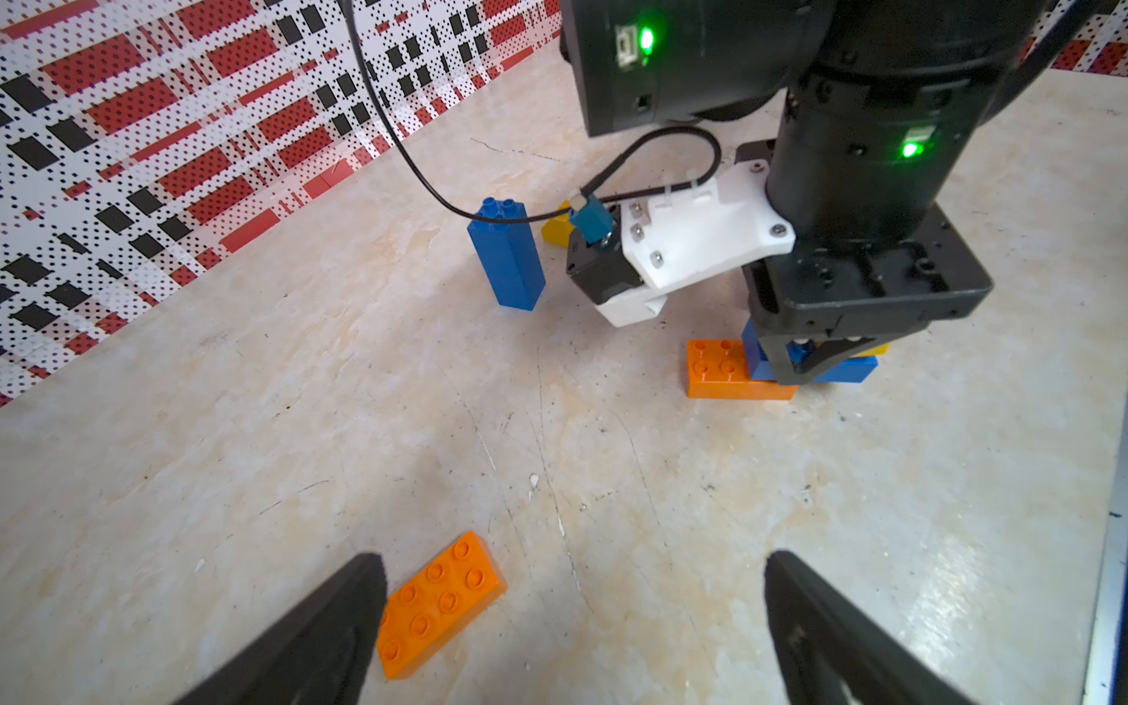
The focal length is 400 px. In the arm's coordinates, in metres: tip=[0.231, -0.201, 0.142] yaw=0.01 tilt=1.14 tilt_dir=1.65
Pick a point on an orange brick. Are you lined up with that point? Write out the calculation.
Orange brick: at (718, 363)
Spot straight below the gripper: (615, 627)
Error right in the picture ~ 0.077 m
Error up in the picture ~ 0.128 m
Picture right, in the arm's axes = (cos(yaw), sin(yaw)) = (cos(0.01), sin(0.01)) = (1.000, 0.010)
Picture up, in the arm's axes = (-sin(yaw), cos(yaw)) = (-0.010, 1.000)
Move = error right * picture right + error up * picture up = 0.077 * (1.000, 0.010) + 0.128 * (-0.010, 1.000) = (0.076, 0.129) m
Goal = tip + move = (0.231, -0.201) + (0.076, 0.129) = (0.307, -0.072) m
Distance to move = sqrt(0.076**2 + 0.129**2) = 0.150 m
Lined up (within 0.02 m)? 0.150 >= 0.02, so no
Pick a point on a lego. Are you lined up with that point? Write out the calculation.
Lego: at (452, 591)
Spot straight below the gripper: (615, 627)
Error right in the picture ~ -0.079 m
Error up in the picture ~ 0.014 m
Picture right, in the arm's axes = (cos(yaw), sin(yaw)) = (cos(0.01), sin(0.01)) = (1.000, 0.010)
Picture up, in the arm's axes = (-sin(yaw), cos(yaw)) = (-0.010, 1.000)
Move = error right * picture right + error up * picture up = -0.079 * (1.000, 0.010) + 0.014 * (-0.010, 1.000) = (-0.079, 0.013) m
Goal = tip + move = (0.231, -0.201) + (-0.079, 0.013) = (0.152, -0.188) m
Distance to move = sqrt((-0.079)**2 + 0.013**2) = 0.080 m
Lined up (within 0.02 m)? 0.080 >= 0.02, so no
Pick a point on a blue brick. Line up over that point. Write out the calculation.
Blue brick: at (863, 368)
Spot straight below the gripper: (615, 627)
Error right in the picture ~ 0.150 m
Error up in the picture ~ 0.109 m
Picture right, in the arm's axes = (cos(yaw), sin(yaw)) = (cos(0.01), sin(0.01)) = (1.000, 0.010)
Picture up, in the arm's axes = (-sin(yaw), cos(yaw)) = (-0.010, 1.000)
Move = error right * picture right + error up * picture up = 0.150 * (1.000, 0.010) + 0.109 * (-0.010, 1.000) = (0.149, 0.111) m
Goal = tip + move = (0.231, -0.201) + (0.149, 0.111) = (0.380, -0.090) m
Distance to move = sqrt(0.149**2 + 0.111**2) = 0.186 m
Lined up to begin with (within 0.02 m)? 0.186 >= 0.02, so no
